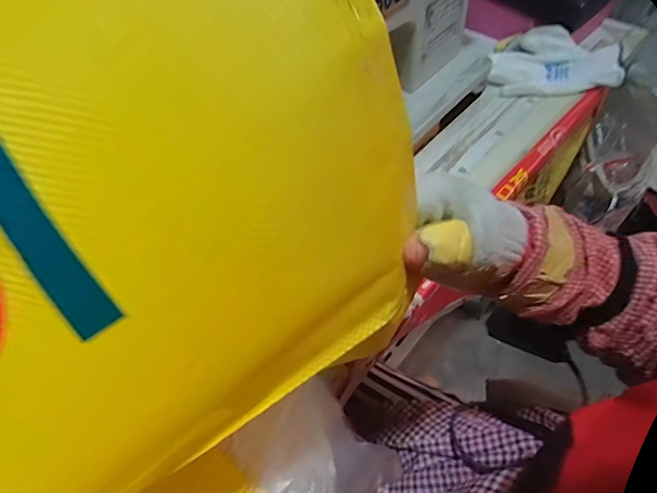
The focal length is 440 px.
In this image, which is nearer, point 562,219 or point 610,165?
point 562,219

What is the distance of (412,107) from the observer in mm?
656

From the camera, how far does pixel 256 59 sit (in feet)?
1.40

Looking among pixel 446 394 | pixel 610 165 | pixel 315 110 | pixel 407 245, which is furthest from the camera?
pixel 610 165

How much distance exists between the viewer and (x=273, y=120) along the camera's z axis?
45.9cm

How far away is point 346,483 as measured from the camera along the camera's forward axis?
368 millimetres

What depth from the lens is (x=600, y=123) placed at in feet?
2.84

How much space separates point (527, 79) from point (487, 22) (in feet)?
0.54

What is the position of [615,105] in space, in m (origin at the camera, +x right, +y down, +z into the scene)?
(0.538, -0.265, 0.819)

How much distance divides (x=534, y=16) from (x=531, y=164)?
14.29 inches

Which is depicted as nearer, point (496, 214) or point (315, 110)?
point (496, 214)

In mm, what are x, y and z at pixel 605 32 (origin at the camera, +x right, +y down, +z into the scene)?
(528, -408, 833)

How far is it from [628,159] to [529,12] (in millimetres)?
349

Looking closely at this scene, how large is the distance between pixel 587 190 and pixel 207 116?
2.592 ft

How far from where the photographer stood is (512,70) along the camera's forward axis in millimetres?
720

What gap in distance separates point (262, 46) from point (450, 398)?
18.93 inches

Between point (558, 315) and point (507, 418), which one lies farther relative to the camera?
point (507, 418)

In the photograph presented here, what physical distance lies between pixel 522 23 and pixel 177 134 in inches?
25.70

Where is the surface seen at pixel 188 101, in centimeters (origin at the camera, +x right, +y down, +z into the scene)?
(-15.5, -16.2, 48.6)

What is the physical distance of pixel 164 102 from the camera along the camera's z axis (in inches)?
19.47

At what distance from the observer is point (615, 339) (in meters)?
0.34

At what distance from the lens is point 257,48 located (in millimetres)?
417

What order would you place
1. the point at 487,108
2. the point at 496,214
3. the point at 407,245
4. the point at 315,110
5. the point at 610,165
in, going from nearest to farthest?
the point at 407,245 → the point at 496,214 → the point at 315,110 → the point at 487,108 → the point at 610,165
